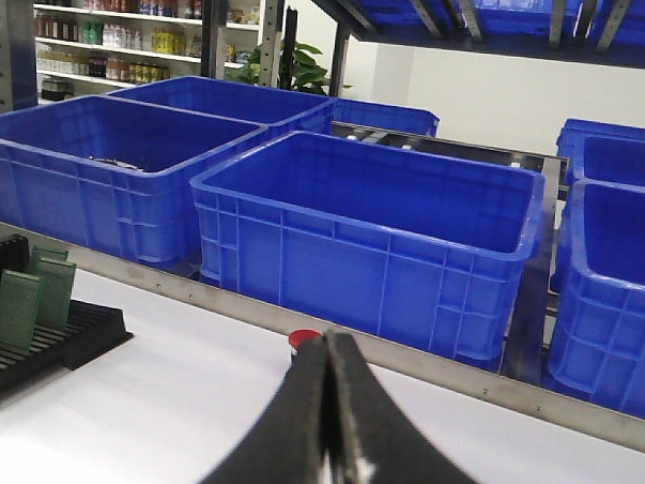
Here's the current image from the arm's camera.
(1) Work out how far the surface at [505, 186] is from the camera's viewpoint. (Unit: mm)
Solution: 825 mm
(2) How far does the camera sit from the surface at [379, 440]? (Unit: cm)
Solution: 7.5 cm
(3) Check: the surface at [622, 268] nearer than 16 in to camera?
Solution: No
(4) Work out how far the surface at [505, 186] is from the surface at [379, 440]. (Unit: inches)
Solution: 31.8 in
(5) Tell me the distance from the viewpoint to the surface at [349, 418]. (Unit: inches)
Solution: 3.2 in
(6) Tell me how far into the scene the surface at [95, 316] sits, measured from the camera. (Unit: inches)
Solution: 24.3 in
